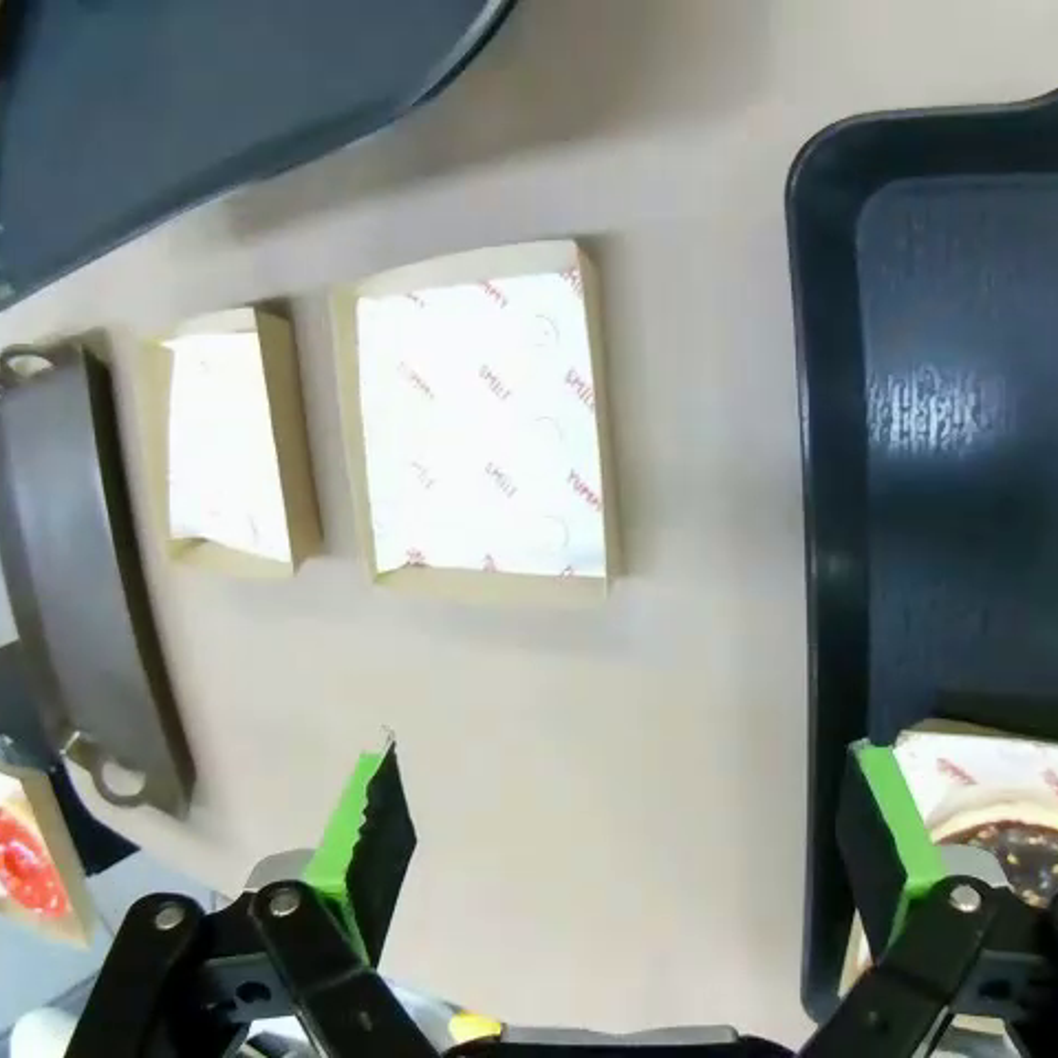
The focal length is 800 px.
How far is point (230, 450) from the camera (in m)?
0.444
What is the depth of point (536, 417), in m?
0.345
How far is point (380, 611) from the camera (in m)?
0.420
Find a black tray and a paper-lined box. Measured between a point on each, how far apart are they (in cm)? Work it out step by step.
Black tray: pixel (1054, 347), depth: about 23.9 cm
Paper-lined box: pixel (466, 351), depth: about 35.2 cm
Offset in the image plane: about 21.8 cm
Depth offset = 35.2 - 23.9 = 11.3 cm
Total distance = sqrt(offset in the image plane^2 + depth offset^2) = sqrt(21.8^2 + 11.3^2) = 24.6 cm
